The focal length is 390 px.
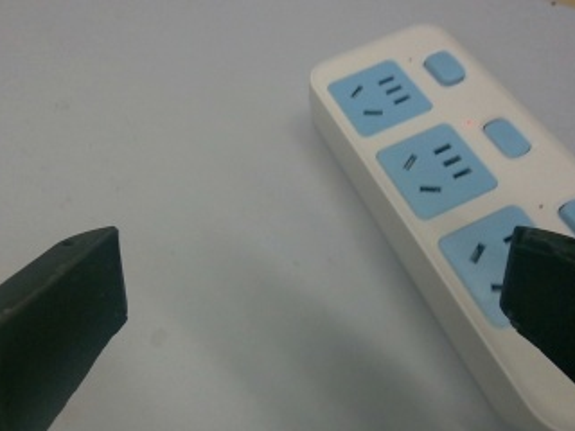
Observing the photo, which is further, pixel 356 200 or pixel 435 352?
pixel 356 200

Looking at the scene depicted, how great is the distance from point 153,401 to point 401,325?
0.10 m

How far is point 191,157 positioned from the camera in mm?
203

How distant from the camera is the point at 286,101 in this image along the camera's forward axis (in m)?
0.21

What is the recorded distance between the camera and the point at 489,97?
0.17 metres

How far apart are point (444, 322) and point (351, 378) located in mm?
41

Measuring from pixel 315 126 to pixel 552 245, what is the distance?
0.465 feet

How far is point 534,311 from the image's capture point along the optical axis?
0.08 metres

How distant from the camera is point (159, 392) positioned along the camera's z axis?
152 mm

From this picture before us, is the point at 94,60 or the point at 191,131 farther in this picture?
the point at 94,60

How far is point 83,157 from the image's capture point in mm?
210

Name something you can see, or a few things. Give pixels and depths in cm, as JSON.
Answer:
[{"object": "strip", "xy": [437, 180], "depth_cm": 15.0}]

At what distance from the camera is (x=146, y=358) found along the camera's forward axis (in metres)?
0.16

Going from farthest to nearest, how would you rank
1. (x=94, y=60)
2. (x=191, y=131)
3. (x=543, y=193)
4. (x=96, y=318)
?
(x=94, y=60)
(x=191, y=131)
(x=543, y=193)
(x=96, y=318)

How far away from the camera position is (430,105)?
0.17m

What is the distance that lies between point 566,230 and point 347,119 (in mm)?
90

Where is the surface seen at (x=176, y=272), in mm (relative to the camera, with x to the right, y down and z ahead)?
(-50, 25, 174)

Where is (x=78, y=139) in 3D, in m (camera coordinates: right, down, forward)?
(-0.118, -0.043, 0.216)
